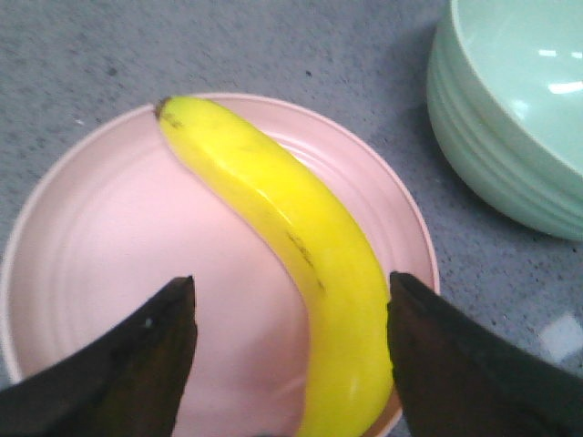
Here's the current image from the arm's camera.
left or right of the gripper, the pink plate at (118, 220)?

For alignment with the pink plate at (118, 220), the direction of travel is left.

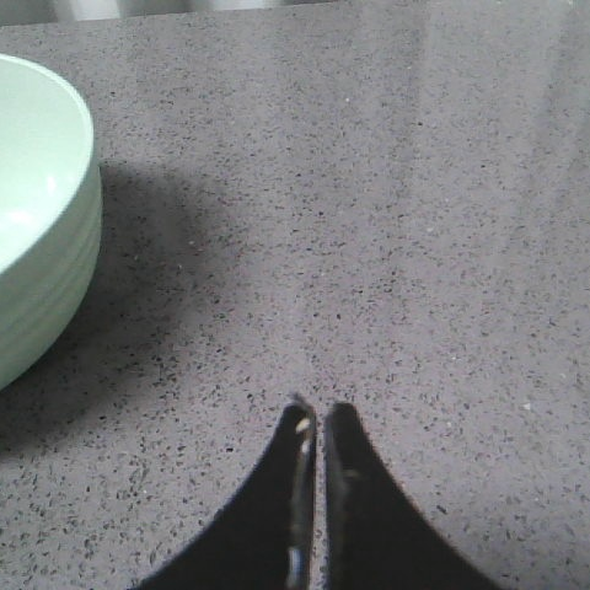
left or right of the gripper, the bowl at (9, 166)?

For alignment with the bowl at (9, 166), the direction of travel is left.

